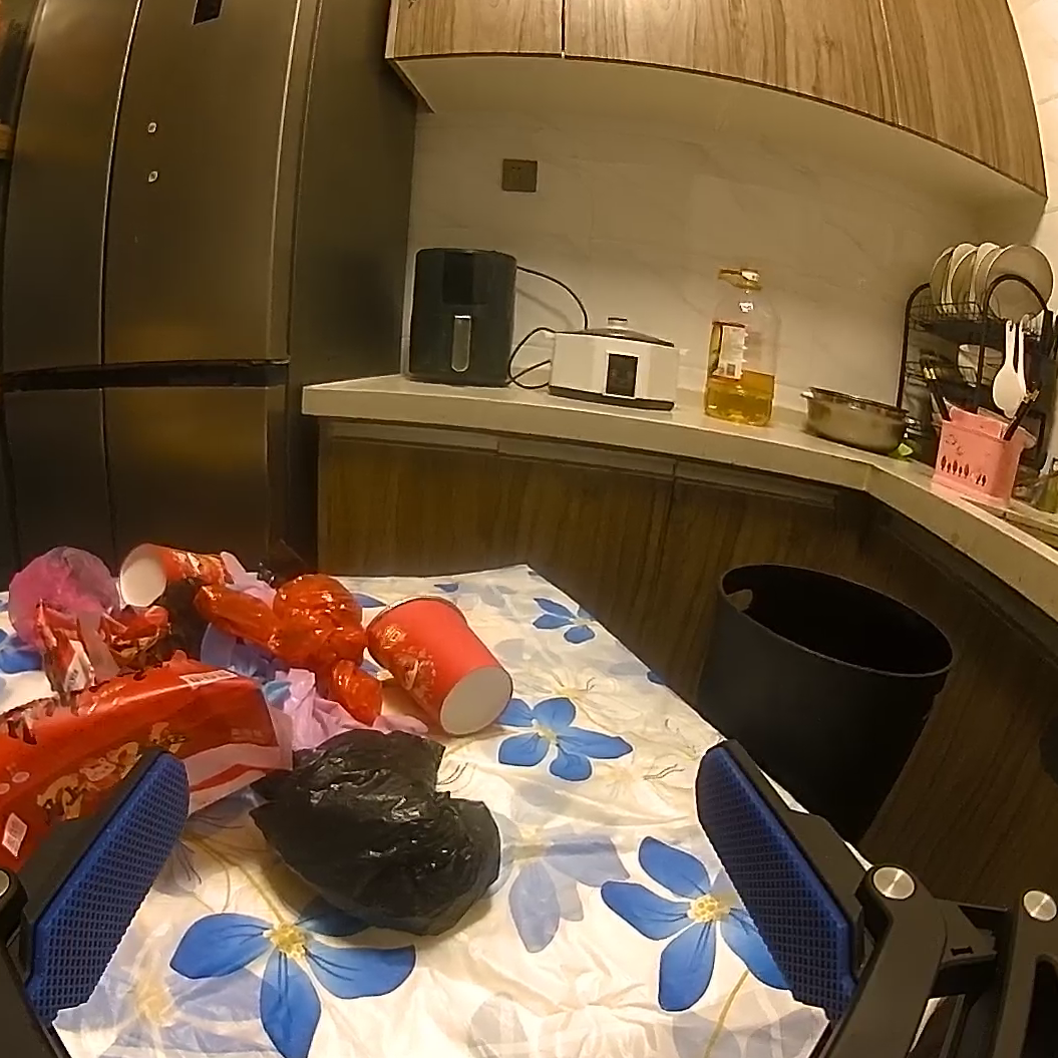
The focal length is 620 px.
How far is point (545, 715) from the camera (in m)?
0.42
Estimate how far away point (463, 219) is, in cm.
136.0
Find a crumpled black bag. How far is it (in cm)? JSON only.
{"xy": [383, 845], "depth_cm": 23.7}
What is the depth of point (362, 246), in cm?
114.2
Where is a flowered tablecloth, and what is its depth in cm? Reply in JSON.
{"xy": [343, 1051], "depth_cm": 19.0}
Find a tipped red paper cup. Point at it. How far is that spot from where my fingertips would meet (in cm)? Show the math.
Where the fingertips would meet: at (436, 745), depth ≈ 13.1 cm
Tipped red paper cup: at (438, 665), depth ≈ 37.1 cm
Ahead = object depth - fingertip depth = 37.1 - 13.1 = 24.0 cm
Right of the fingertips ≈ 0.1 cm
Down from the fingertips ≈ 1.4 cm
Distance = √(ahead² + right² + down²) = √(24.0² + 0.1² + 1.4²) = 24.0 cm
